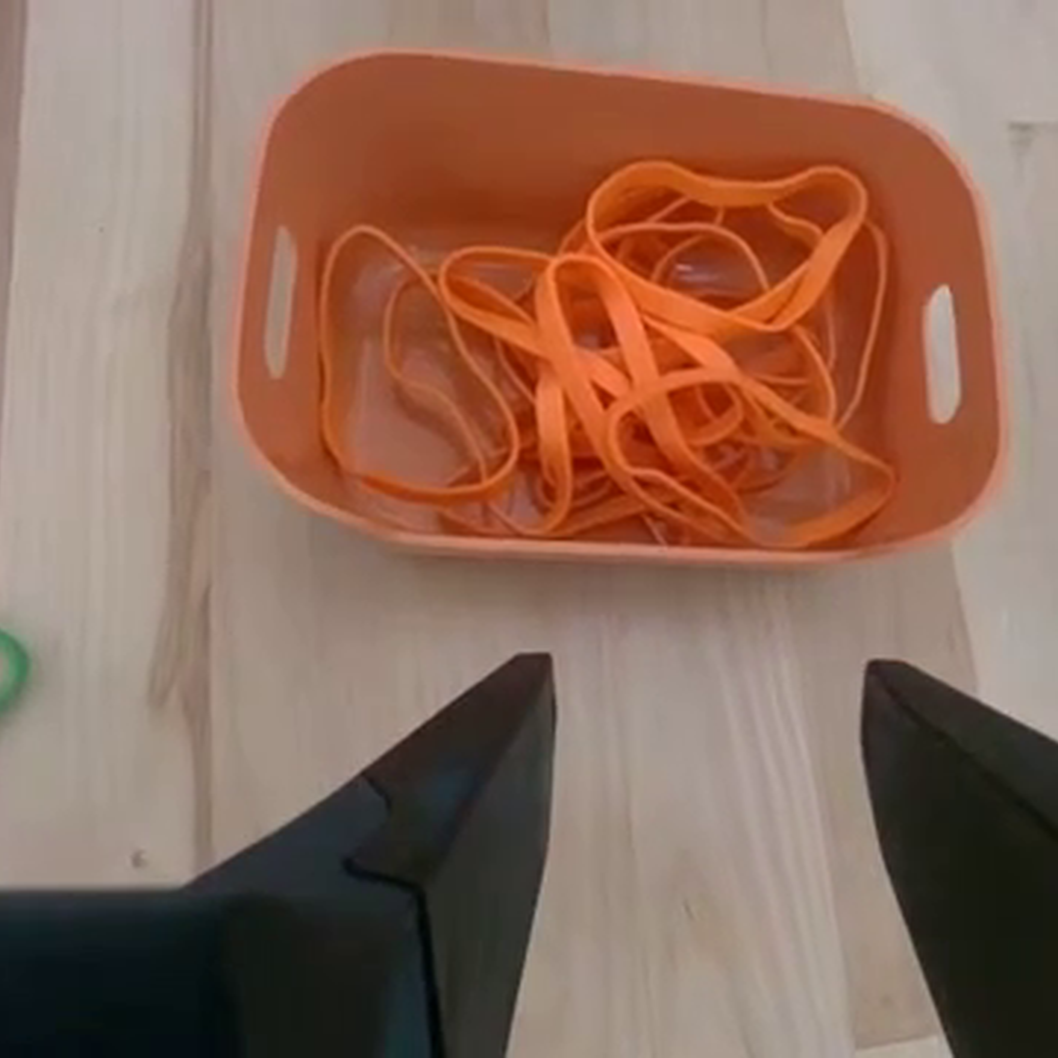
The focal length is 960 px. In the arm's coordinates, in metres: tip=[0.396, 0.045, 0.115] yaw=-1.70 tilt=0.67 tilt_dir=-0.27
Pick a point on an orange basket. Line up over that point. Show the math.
Orange basket: pixel (621, 310)
Going straight down, the gripper lands at: (612, 766)
Offset right in the image: about -0.003 m
Offset up in the image: about 0.097 m
Image right, in the arm's axes = (cos(yaw), sin(yaw)) = (cos(-1.70), sin(-1.70)) = (-0.129, -0.992)
Image up, in the arm's axes = (-sin(yaw), cos(yaw)) = (0.992, -0.129)
Move = offset right * image right + offset up * image up = -0.003 * (-0.129, -0.992) + 0.097 * (0.992, -0.129) = (0.097, -0.010) m
Target = tip + move = (0.396, 0.045) + (0.097, -0.010) = (0.493, 0.035) m
Length of the move = sqrt(0.097^2 + (-0.010)^2) = 0.098 m
Lined up already (within 0.02 m)? 0.098 >= 0.02, so no
